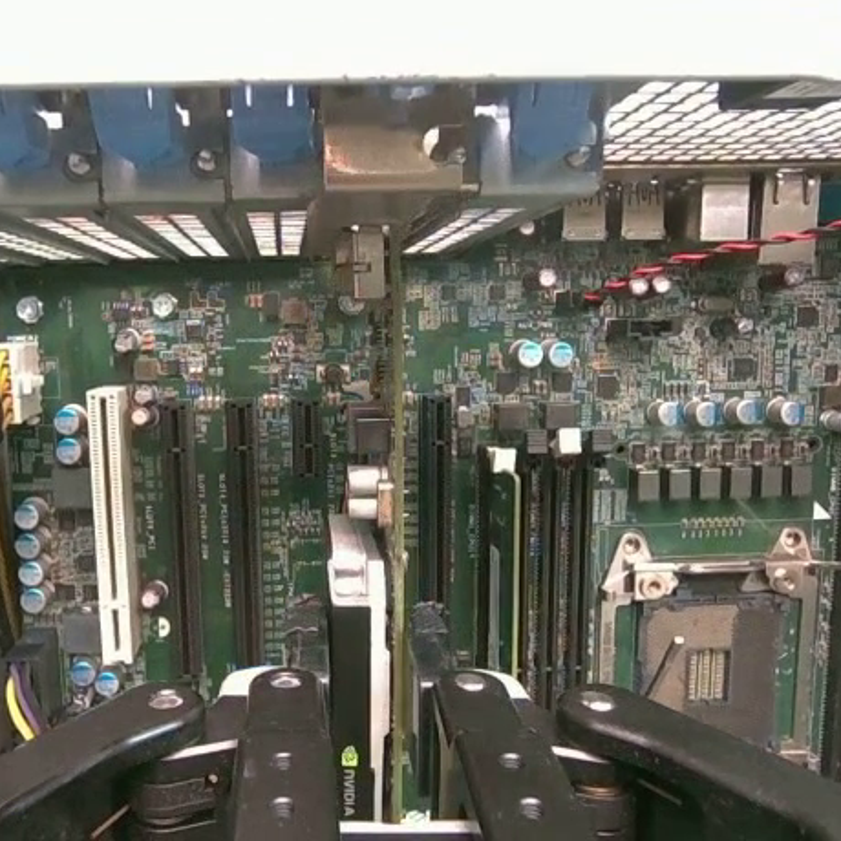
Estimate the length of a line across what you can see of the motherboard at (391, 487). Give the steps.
Real size ≈ 27.5 cm
Endpoints: (11, 477), (838, 499)
Size in the image = √((838 − 11)² + (499 − 477)²) = 827 px
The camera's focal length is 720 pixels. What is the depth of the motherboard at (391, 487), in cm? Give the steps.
Depth = focal length × real size ÷ size in the image = 720 × 27.5 ÷ 827 = 23.9 cm
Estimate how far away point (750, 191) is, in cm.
20.5
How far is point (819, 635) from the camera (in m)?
0.25
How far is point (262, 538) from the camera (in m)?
0.24
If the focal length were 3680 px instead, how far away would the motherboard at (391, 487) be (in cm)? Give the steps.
Depth = focal length × real size ÷ size in the image = 3680 × 27.5 ÷ 827 = 122.4 cm
